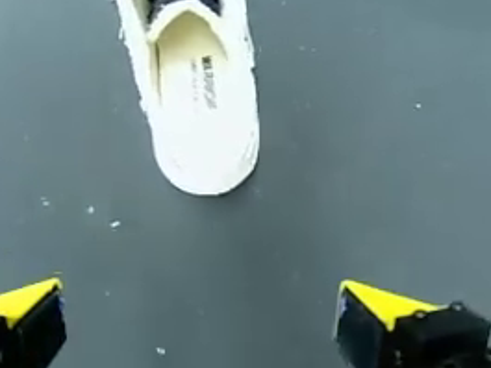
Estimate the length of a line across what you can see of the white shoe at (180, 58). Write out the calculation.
True size ≈ 8.1 cm
Opposite edges: (133, 71), (250, 41)
Size in the image = √((250 - 133)² + (71 - 41)²) = 121 px
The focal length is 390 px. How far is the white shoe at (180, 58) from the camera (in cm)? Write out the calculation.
Distance = focal length × true size / size in the image = 390 × 8.1 / 121 = 26.1 cm
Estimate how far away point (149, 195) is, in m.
0.287
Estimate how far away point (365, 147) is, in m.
0.289
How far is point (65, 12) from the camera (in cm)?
37.7
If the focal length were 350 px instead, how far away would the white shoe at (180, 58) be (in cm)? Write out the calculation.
Distance = focal length × true size / size in the image = 350 × 8.1 / 121 = 23.4 cm
